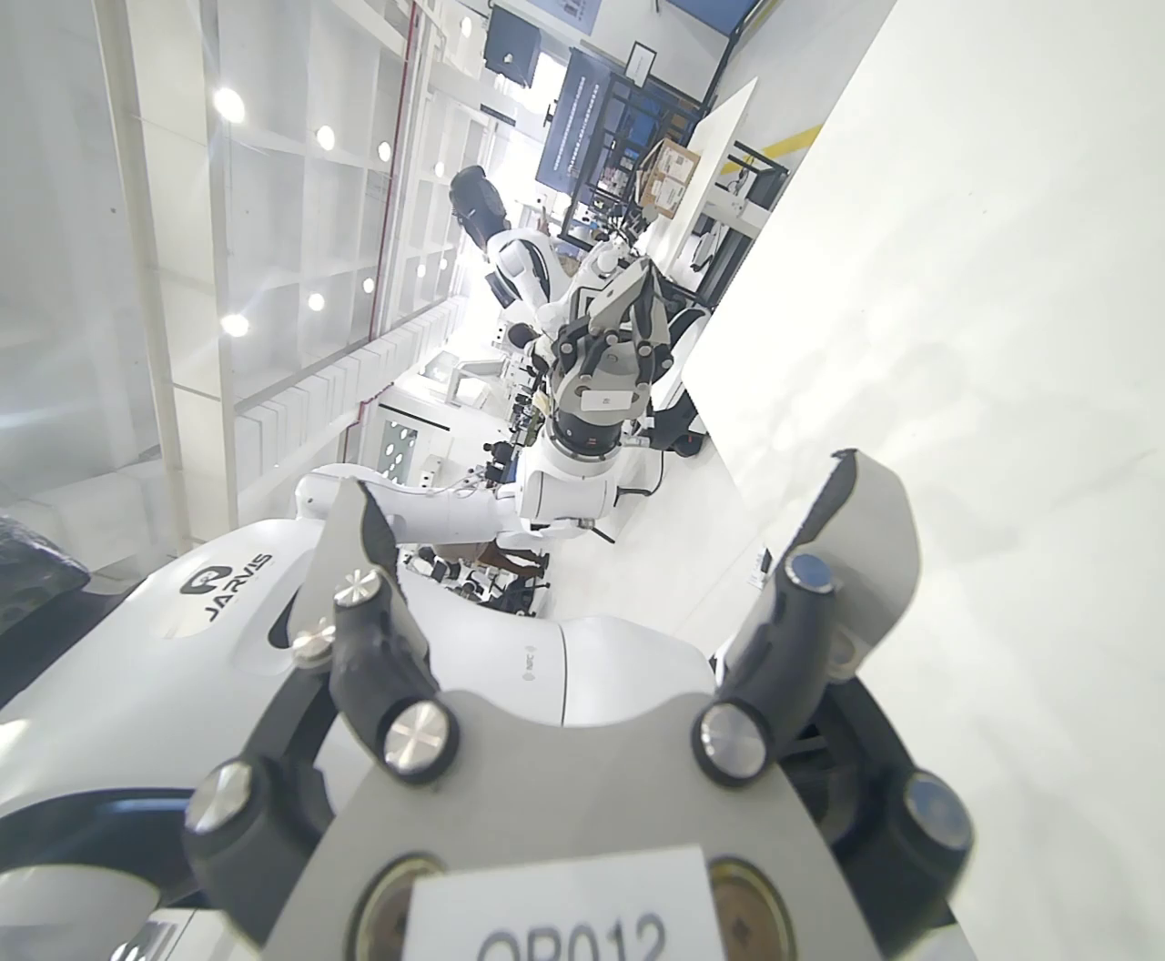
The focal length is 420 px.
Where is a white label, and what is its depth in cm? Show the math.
Pixel: (596, 399)
Opposite edges: (581, 400), (632, 400)
Size in the image = 632 - 581 = 51 px
Real size ≈ 3.9 cm
Distance from the camera = focal length × real size / size in the image = 420 × 3.9 / 51 = 32.1 cm
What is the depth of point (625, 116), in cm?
333.8
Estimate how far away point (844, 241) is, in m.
0.413
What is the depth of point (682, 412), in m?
2.022
